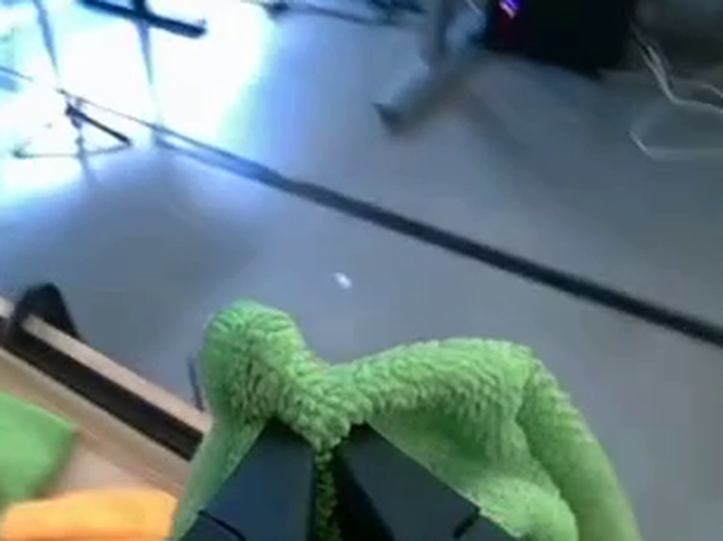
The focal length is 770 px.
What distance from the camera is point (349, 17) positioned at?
3.316 metres

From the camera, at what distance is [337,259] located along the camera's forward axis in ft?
7.009

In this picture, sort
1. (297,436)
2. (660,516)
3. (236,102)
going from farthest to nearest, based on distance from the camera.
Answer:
(236,102) > (660,516) > (297,436)

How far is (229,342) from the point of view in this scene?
10.9cm

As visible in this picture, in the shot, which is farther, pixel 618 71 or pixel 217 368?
pixel 618 71

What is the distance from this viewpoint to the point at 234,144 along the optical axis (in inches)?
102.58

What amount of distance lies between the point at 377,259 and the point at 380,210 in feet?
0.730

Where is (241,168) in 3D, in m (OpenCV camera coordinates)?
(-0.396, -0.333, 2.492)

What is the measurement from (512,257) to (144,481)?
1.684 m

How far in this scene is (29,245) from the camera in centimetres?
218.7

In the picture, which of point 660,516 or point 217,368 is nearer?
point 217,368

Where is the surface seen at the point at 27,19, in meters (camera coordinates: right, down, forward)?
(-1.525, -1.148, 3.376)

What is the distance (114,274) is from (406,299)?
2.666 ft

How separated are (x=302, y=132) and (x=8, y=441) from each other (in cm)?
216.9

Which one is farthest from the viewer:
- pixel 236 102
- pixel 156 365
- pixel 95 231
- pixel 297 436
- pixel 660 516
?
pixel 236 102

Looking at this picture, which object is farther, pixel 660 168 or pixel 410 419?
pixel 660 168

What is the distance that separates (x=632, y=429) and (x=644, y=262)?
1.889 feet

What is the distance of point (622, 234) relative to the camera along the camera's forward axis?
2219 mm

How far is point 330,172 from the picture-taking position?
96.72 inches

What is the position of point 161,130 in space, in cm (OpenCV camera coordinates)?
(-71.3, -49.8, 268.0)

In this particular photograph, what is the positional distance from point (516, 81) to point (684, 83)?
0.542 m

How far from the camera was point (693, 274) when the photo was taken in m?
2.090

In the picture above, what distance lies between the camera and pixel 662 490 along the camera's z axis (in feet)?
5.236
